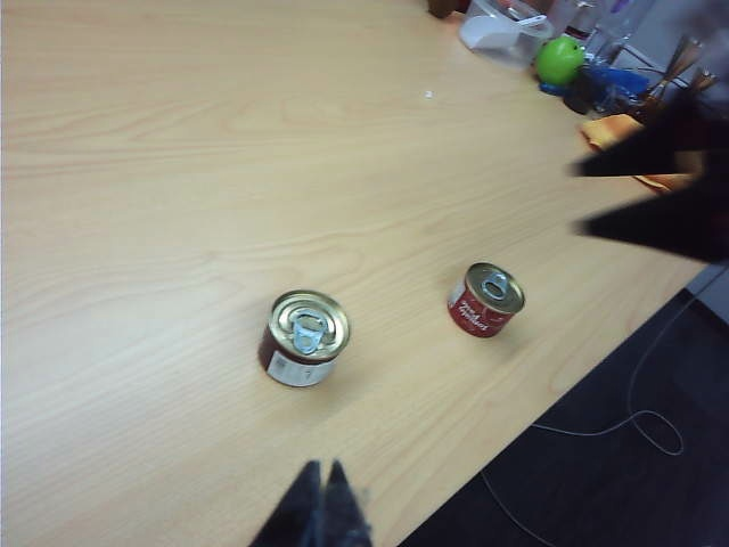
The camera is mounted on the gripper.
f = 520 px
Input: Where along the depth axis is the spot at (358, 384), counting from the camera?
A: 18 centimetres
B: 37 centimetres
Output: B
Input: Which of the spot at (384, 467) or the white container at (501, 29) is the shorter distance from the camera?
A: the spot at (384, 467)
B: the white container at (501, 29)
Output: A
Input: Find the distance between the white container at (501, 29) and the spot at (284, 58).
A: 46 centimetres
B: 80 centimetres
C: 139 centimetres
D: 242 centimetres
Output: A
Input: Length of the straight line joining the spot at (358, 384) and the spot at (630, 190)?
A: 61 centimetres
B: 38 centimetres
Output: A
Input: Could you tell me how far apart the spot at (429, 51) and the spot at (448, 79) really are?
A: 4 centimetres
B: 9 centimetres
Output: B
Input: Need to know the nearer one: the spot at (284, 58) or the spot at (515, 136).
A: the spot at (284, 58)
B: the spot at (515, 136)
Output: A
